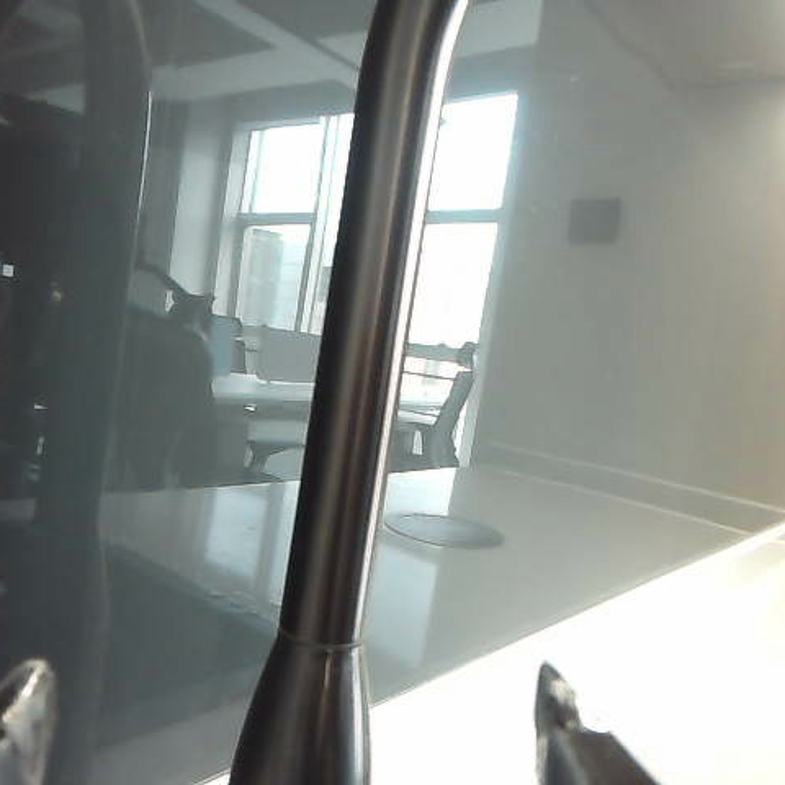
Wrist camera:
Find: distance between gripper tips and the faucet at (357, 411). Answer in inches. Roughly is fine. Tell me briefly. Estimated at 4 inches.
